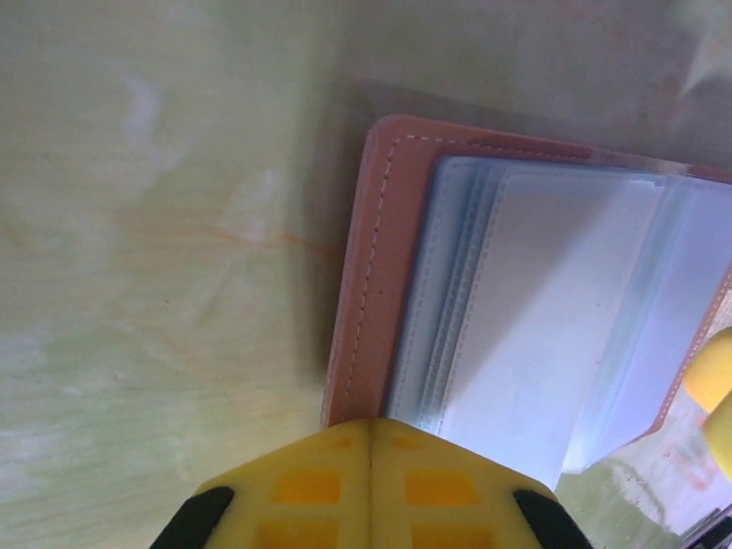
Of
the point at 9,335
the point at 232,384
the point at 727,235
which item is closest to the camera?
the point at 9,335

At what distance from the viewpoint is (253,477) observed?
68 mm

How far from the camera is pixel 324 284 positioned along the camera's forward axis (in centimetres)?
8.1

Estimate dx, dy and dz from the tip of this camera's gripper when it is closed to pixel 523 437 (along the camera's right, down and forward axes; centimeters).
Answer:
(4.0, 1.3, 2.1)

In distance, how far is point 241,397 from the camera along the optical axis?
0.081m

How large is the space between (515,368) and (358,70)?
0.073 metres

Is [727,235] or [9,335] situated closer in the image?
[9,335]

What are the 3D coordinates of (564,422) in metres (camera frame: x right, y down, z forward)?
(0.056, 0.042, 0.126)

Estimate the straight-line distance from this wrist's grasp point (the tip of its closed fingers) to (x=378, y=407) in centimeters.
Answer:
0.5

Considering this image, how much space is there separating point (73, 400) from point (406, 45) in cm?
7.5

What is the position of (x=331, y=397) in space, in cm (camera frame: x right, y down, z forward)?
(-0.7, 2.3, 8.5)

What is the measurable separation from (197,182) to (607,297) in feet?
0.332

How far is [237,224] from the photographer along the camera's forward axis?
0.069m

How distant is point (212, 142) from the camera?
0.062m

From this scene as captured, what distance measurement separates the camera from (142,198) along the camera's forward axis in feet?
0.198

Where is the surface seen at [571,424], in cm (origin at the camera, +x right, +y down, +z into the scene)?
(5.9, 4.4, 12.9)

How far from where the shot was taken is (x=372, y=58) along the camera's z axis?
6.9 cm

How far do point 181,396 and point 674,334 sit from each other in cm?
15.6

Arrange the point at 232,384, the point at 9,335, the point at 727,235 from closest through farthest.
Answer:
the point at 9,335
the point at 232,384
the point at 727,235

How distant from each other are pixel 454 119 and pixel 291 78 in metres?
0.032

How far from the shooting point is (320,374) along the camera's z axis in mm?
89

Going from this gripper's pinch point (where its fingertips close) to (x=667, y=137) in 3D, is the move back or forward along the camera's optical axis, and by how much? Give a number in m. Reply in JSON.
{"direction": "forward", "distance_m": 0.025}

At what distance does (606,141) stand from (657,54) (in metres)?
0.022

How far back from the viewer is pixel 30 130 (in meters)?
0.051

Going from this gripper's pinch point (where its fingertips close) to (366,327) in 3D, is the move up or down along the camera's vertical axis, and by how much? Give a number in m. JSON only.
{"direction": "up", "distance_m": 0.020}

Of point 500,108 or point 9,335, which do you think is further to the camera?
point 500,108

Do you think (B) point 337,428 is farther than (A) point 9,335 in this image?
Yes
